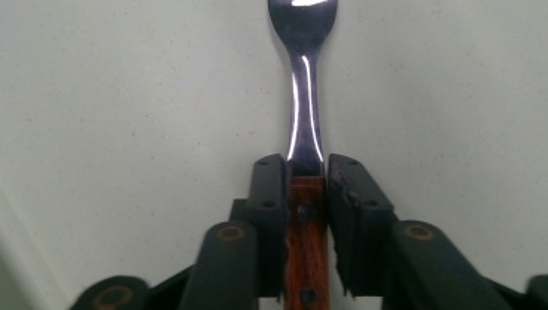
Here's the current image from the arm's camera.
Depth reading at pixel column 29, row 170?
12.1 centimeters.
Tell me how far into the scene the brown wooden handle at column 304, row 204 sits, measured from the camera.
9.0 centimeters.
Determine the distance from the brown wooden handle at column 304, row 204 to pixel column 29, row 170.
10.5 centimeters.
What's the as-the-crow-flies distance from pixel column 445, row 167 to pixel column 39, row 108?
15.0 centimeters.
